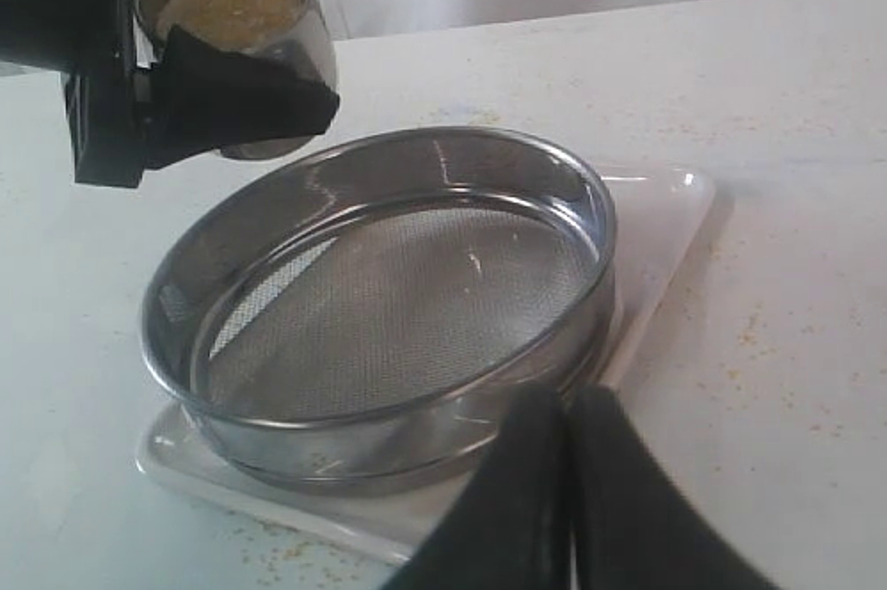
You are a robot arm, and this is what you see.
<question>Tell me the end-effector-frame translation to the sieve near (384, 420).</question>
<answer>2.2 in left; 3.7 in down; 6.2 in forward</answer>
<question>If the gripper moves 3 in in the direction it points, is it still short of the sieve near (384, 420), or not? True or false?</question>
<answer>true</answer>
